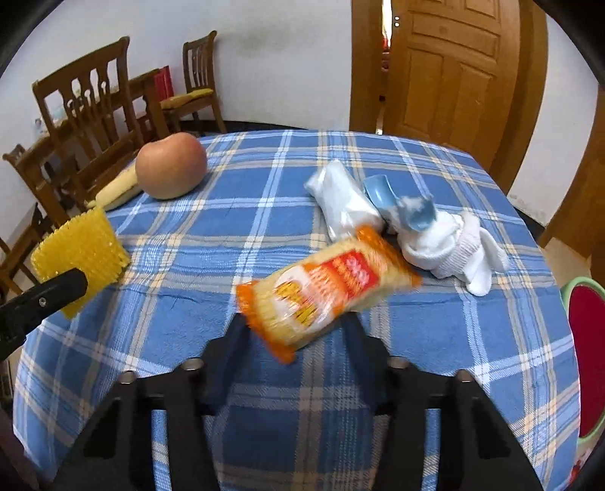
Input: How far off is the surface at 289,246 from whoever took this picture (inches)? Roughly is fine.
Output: 6 in.
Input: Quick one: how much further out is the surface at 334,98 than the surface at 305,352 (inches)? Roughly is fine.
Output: 38 in.
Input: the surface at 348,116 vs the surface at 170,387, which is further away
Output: The surface at 348,116.
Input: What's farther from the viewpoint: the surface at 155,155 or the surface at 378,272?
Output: The surface at 155,155.
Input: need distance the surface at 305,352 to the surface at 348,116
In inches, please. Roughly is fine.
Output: 53 in.
